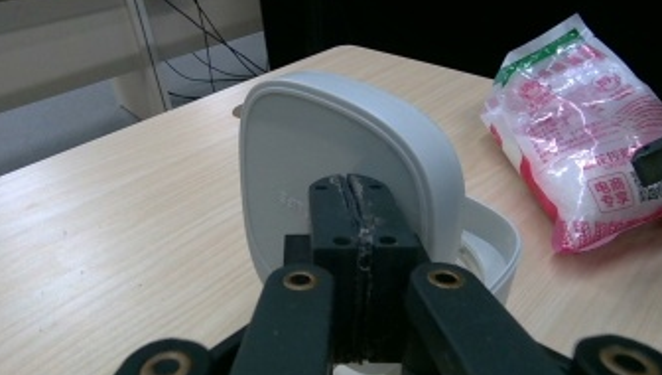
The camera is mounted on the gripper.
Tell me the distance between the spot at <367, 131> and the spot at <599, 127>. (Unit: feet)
0.9 feet
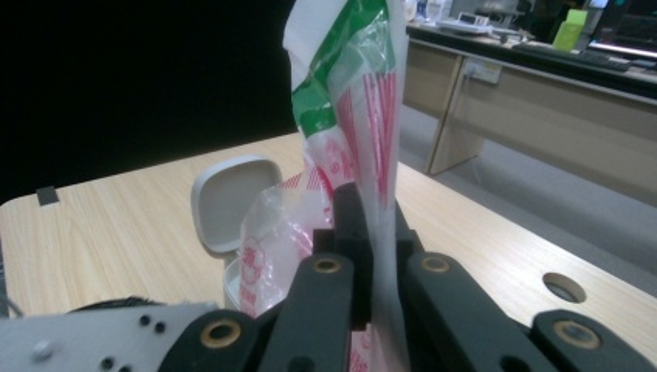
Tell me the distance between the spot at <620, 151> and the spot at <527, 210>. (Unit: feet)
1.8 feet
